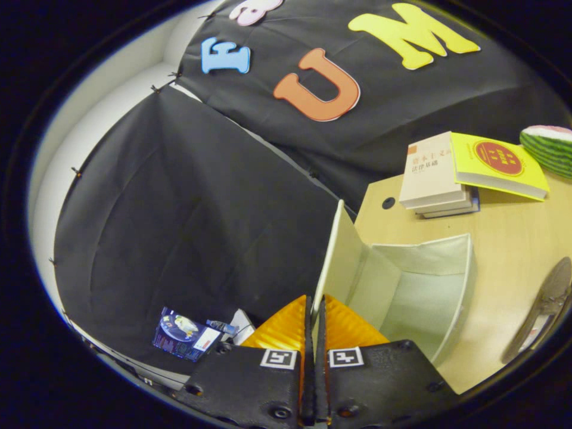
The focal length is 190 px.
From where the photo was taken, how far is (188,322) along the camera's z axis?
0.593 m

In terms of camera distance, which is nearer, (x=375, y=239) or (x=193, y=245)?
(x=375, y=239)

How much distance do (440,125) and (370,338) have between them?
70.0 cm

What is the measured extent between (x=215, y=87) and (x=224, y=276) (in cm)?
119.0

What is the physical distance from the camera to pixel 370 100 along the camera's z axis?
1.618 ft

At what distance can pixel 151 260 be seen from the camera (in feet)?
2.672

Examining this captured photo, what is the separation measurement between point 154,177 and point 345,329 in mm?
1126

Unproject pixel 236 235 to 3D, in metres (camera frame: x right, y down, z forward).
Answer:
(-0.262, 0.125, 0.976)

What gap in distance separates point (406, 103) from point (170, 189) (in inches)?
44.46

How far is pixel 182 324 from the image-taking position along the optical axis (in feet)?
1.883

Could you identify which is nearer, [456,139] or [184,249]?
[456,139]

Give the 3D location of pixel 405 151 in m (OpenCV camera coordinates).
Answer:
(0.440, -0.281, 0.583)

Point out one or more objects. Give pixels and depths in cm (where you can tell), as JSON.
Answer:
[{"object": "yellow book", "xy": [497, 164]}, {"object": "blue packet", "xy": [181, 335]}, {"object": "watermelon-slice toy", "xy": [556, 149]}, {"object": "white storage box", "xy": [449, 310], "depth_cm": 21.9}, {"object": "wooden table", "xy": [521, 250]}]

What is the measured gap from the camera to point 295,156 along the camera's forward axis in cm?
97.7

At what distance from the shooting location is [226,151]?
0.950m

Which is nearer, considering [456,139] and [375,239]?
[456,139]

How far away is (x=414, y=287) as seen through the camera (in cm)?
32.1

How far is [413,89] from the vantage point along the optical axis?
359 mm
